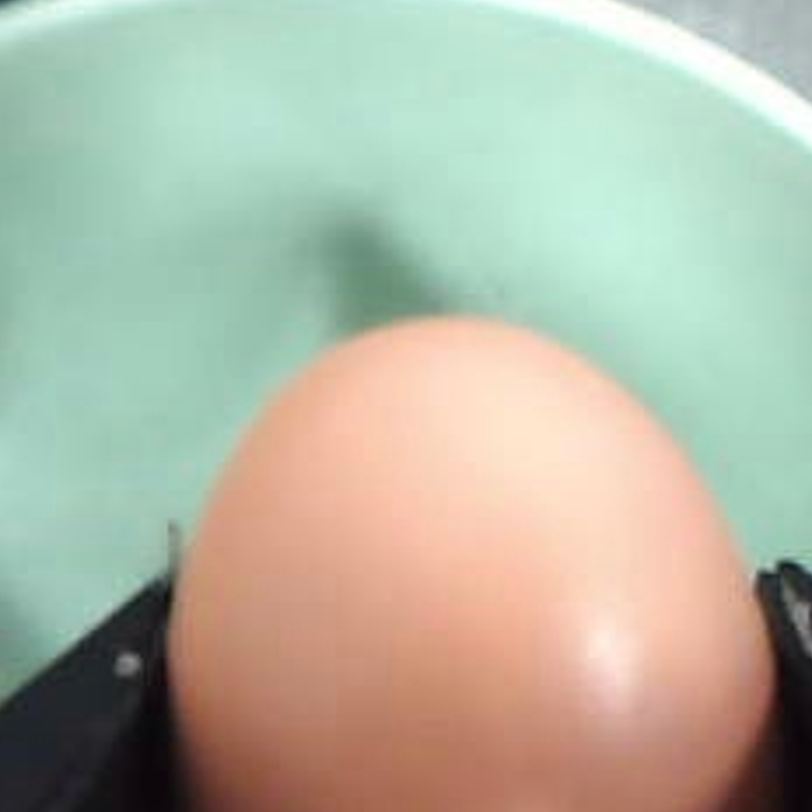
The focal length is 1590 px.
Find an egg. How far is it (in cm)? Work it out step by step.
Location: (474, 666)
Endpoints: (174, 713), (772, 688)
Size in pixels = sqrt((772 - 174)^2 + (713 - 688)^2) = 599 px
Physical size ≈ 3.9 cm
Depth = focal length * physical size / size in pixels = 1590 * 3.9 / 599 = 10.4 cm
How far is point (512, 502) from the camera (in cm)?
10.1
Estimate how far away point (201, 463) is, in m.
0.183
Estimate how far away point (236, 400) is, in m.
0.183
